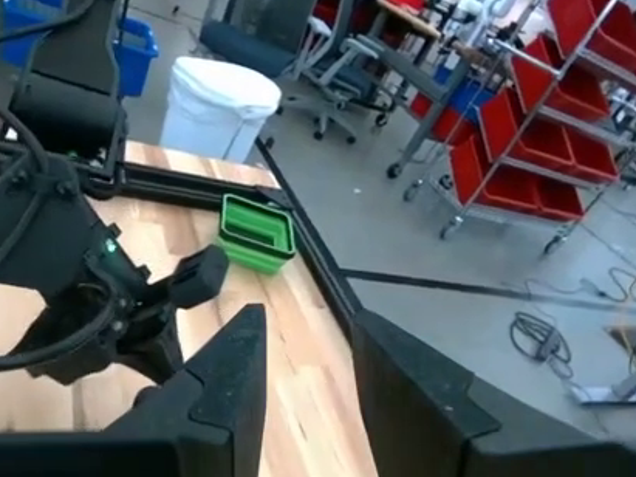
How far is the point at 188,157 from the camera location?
2.978 ft

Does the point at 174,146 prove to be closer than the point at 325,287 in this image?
No

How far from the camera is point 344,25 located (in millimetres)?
3539

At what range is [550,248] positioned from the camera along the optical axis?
12.908 feet

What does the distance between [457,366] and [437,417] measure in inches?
0.51

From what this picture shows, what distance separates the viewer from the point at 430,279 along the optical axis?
8.913 feet

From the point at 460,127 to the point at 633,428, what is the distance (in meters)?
1.923

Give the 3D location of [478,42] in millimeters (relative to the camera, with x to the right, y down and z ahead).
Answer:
(1025, -1263, 3365)

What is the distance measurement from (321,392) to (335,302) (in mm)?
170

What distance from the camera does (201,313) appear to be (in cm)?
60.1

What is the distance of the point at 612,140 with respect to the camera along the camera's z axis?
3364mm

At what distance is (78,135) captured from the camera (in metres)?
0.327

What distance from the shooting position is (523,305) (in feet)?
9.724

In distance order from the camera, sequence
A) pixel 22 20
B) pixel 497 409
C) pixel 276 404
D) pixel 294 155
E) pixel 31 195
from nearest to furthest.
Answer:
pixel 497 409 → pixel 31 195 → pixel 276 404 → pixel 22 20 → pixel 294 155

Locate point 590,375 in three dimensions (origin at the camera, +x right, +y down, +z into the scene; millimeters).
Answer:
(1351, 687, 2646)

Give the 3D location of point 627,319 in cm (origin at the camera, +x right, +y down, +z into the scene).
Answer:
(197.8, 52.6, 343.7)

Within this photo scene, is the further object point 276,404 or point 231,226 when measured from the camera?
point 231,226

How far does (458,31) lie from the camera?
336.7cm

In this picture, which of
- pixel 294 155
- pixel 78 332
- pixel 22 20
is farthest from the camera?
pixel 294 155

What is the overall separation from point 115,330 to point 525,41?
11.118ft

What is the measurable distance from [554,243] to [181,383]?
167.77 inches

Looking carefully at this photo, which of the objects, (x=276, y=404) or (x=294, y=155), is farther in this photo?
(x=294, y=155)

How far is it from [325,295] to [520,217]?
294.1 centimetres
